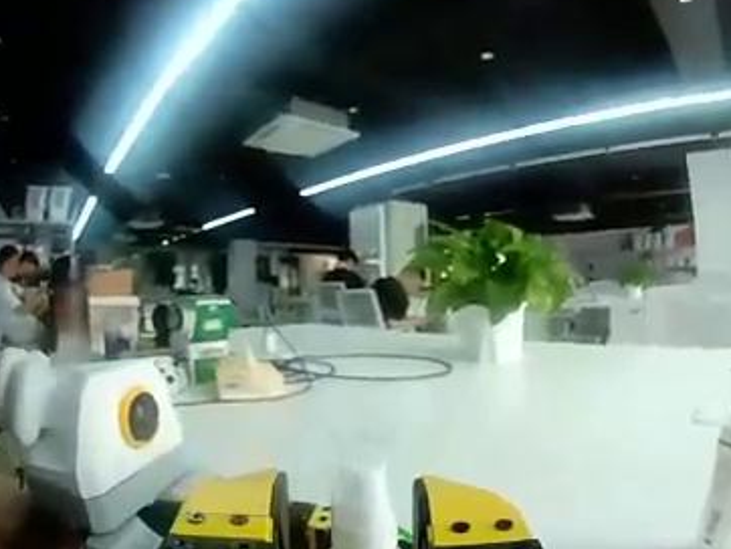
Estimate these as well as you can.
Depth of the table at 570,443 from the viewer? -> 0.40 m from the camera.
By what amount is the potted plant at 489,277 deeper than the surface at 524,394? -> The potted plant at 489,277 sits 0.21 m further back.
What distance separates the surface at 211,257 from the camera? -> About 5.62 m from the camera.
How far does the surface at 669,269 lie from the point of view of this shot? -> Estimated at 4.24 m.
